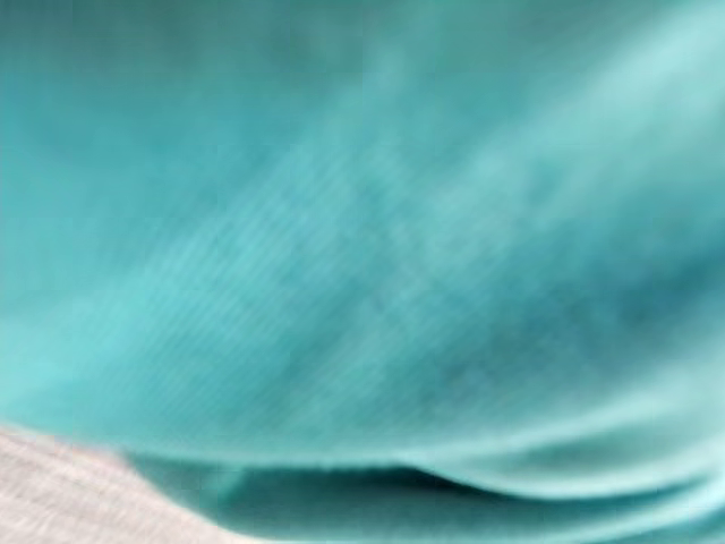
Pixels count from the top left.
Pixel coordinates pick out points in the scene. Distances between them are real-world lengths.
How far is point (241, 387) from point (646, 249)? Round it. 12 centimetres
How far is point (232, 306) from point (648, 30)? Round it. 12 centimetres
How far is point (475, 377) from point (640, 87)? Round it. 8 centimetres
farther from camera: point (475, 377) or point (640, 87)? point (475, 377)
Judge whether point (576, 187) lies more than 20 centimetres away from the camera. Write 1 for yes and 0 for no. 0
